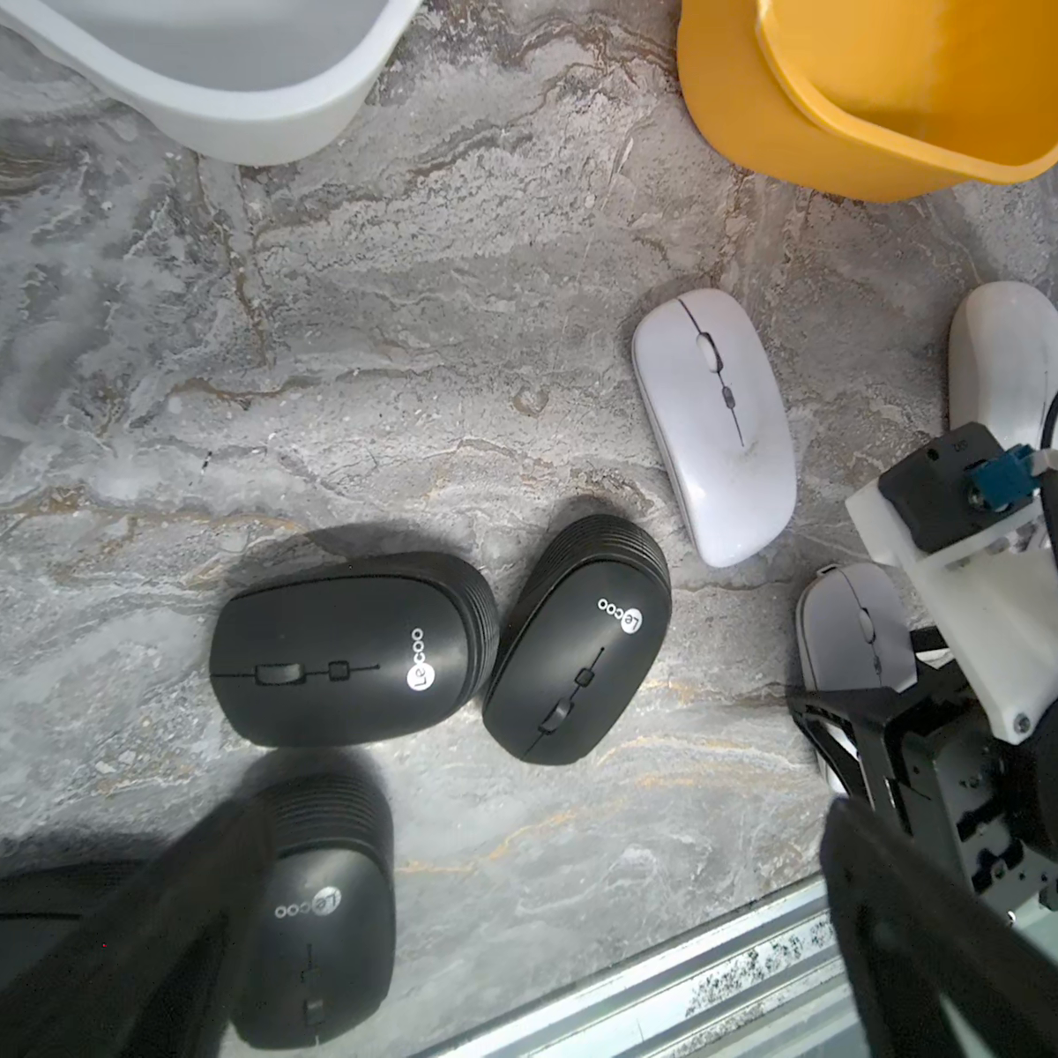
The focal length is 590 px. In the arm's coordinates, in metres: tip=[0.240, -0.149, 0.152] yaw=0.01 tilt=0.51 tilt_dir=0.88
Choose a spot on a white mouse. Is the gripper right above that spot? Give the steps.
White mouse: pixel (702, 365)
Where the gripper would land: (436, 637)
Error right in the image ≈ 0.108 m
Error up in the image ≈ 0.090 m
Image right, in the arm's axes = (cos(yaw), sin(yaw)) = (cos(0.01), sin(0.01)) = (1.000, 0.010)
Image up, in the arm's axes = (-sin(yaw), cos(yaw)) = (-0.010, 1.000)
Move = error right × image right + error up × image up = 0.108 × (1.000, 0.010) + 0.090 × (-0.010, 1.000) = (0.107, 0.091) m
Goal = tip + move = (0.240, -0.149) + (0.107, 0.091) = (0.347, -0.058) m
Distance to move = √(0.107² + 0.091²) = 0.140 m
Lined up (within 0.02 m)? 0.140 ≥ 0.02, so no
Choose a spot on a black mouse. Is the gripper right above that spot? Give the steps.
Black mouse: pixel (590, 614)
Where the gripper would land: (436, 637)
Error right in the image ≈ 0.058 m
Error up in the image ≈ 0.001 m
Image right, in the arm's axes = (cos(yaw), sin(yaw)) = (cos(0.01), sin(0.01)) = (1.000, 0.010)
Image up, in the arm's axes = (-sin(yaw), cos(yaw)) = (-0.010, 1.000)
Move = error right × image right + error up × image up = 0.058 × (1.000, 0.010) + 0.001 × (-0.010, 1.000) = (0.058, 0.002) m
Goal = tip + move = (0.240, -0.149) + (0.058, 0.002) = (0.298, -0.147) m
Distance to move = √(0.058² + 0.002²) = 0.058 m
Lined up (within 0.02 m)? 0.058 ≥ 0.02, so no
